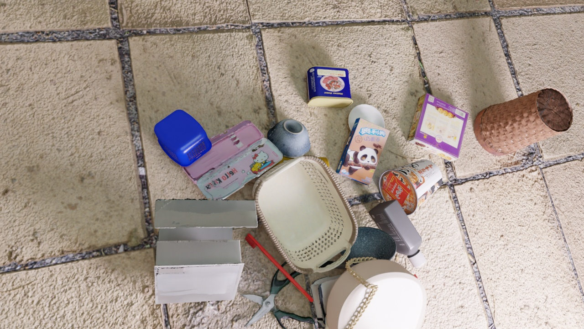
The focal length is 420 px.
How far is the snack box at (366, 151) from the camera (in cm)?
106.3
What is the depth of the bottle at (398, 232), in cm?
103.7
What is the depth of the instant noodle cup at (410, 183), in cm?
106.5
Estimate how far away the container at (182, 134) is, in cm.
93.2
